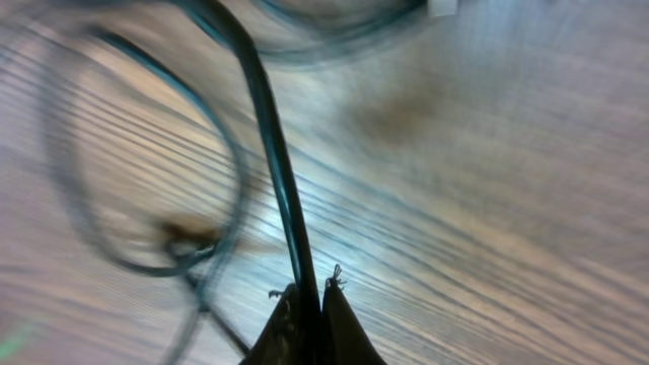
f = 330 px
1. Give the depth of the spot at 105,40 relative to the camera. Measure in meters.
0.136 meters
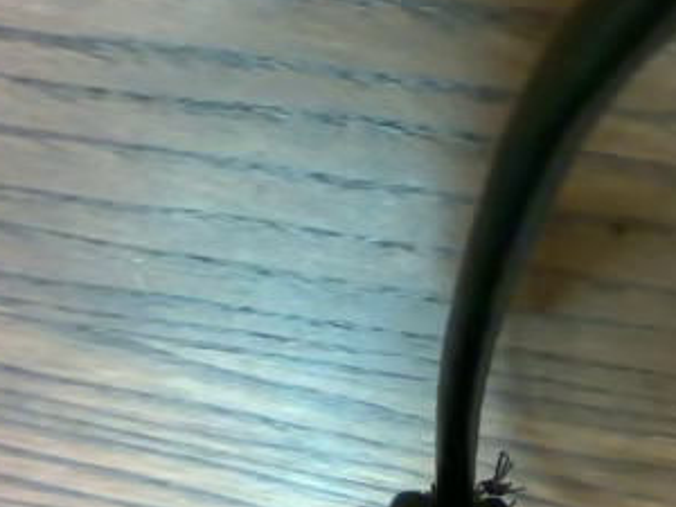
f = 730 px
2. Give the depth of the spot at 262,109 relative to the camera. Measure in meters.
0.095 meters
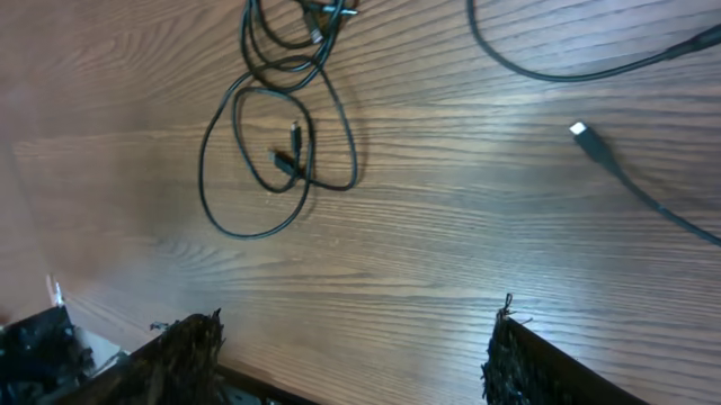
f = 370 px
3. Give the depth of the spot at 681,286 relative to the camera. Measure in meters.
0.245 meters
